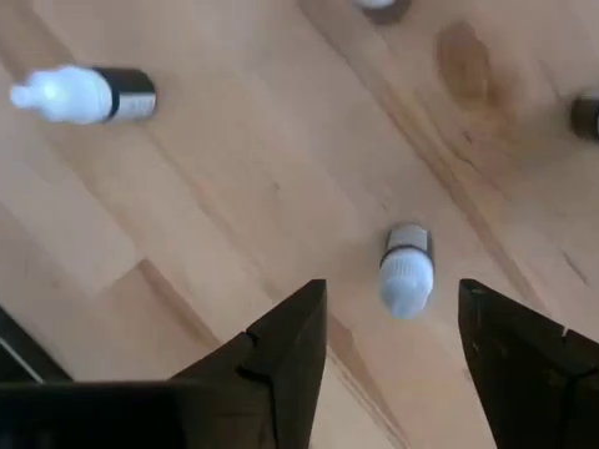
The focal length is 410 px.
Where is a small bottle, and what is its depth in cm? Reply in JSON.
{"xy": [81, 95], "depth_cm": 12.5}
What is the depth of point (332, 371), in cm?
18.4
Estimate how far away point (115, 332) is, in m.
0.199
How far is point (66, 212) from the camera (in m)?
0.182
